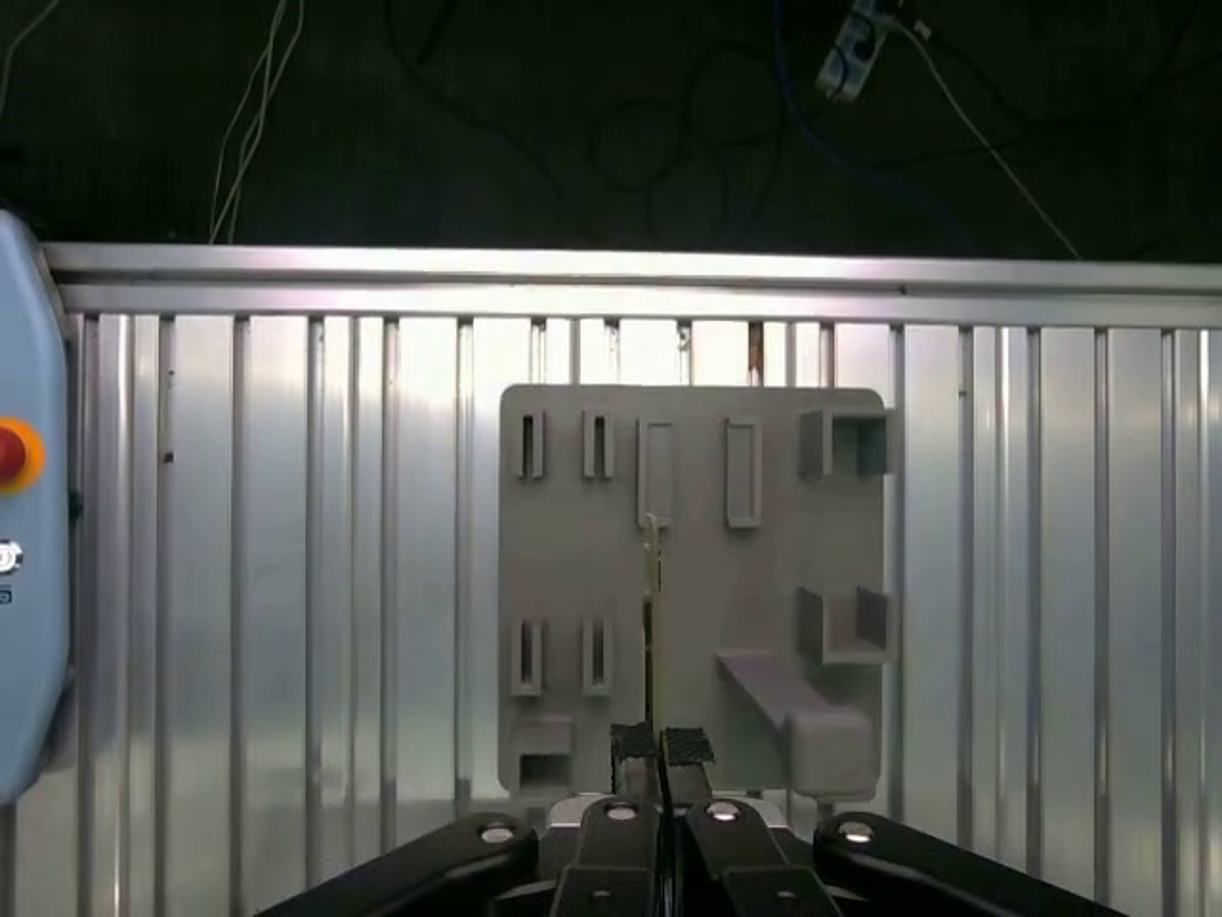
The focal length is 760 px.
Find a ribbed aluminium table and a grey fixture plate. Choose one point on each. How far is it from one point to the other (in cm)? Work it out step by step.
Ribbed aluminium table: at (289, 572), depth: about 40.3 cm
Grey fixture plate: at (573, 554), depth: about 40.3 cm
Difference in the image plane: about 15.3 cm
Depth difference = 40.3 - 40.3 = 0.0 cm
Total distance = sqrt(difference in the image plane^2 + depth difference^2) = sqrt(15.3^2 + 0.0^2) = 15.3 cm
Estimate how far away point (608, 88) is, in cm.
124.5
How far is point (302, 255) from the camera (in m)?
0.41
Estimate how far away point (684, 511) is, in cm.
40.5
